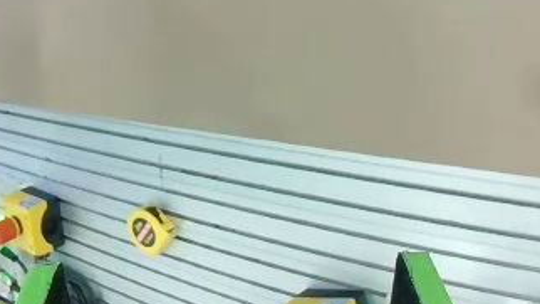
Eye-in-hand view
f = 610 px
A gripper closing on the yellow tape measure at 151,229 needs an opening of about 58 millimeters.
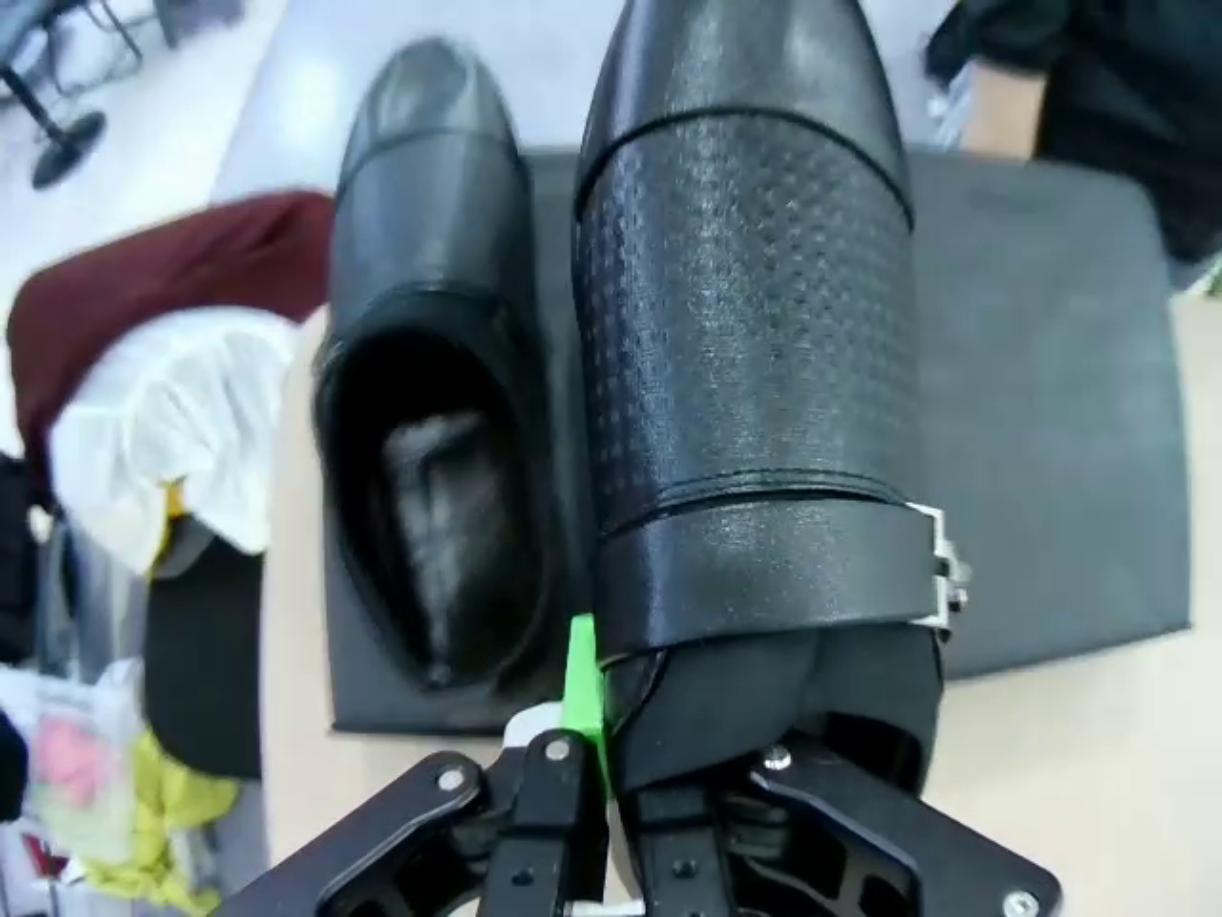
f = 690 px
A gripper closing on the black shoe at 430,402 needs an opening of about 70 millimeters.
